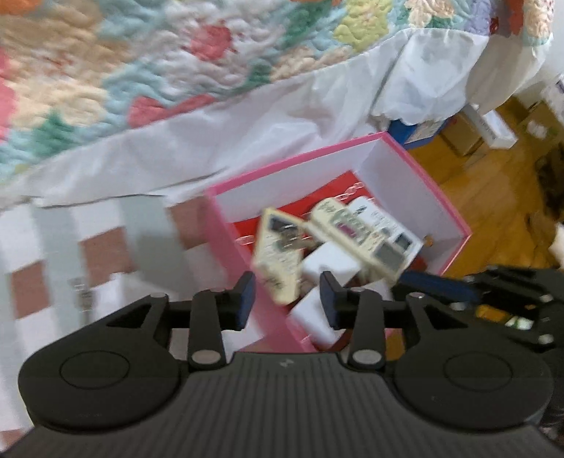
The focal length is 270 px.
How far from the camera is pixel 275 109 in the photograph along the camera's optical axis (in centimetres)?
36.2

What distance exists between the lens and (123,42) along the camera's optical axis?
0.172 meters

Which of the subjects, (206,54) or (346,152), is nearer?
(206,54)

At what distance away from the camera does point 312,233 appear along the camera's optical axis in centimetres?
35.8

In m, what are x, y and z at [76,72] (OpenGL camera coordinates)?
(-0.206, 0.152, -0.180)

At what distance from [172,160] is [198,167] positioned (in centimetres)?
3.8

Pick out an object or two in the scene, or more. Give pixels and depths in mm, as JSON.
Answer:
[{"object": "checked cloth", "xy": [54, 252], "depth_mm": 269}]

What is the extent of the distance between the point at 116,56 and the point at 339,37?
0.266 meters

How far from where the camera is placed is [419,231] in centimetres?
39.2

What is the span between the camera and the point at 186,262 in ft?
1.055

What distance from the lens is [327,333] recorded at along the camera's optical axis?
0.861 feet

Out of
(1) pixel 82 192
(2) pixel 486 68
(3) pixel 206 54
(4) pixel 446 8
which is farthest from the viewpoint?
(2) pixel 486 68

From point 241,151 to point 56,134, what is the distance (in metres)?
0.255

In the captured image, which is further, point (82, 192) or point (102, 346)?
point (82, 192)

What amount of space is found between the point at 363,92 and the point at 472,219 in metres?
0.388

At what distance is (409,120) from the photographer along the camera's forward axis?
0.443 m

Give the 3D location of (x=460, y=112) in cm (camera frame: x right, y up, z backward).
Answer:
(47.8, 30.4, -56.9)

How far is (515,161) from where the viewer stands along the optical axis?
79.2 centimetres
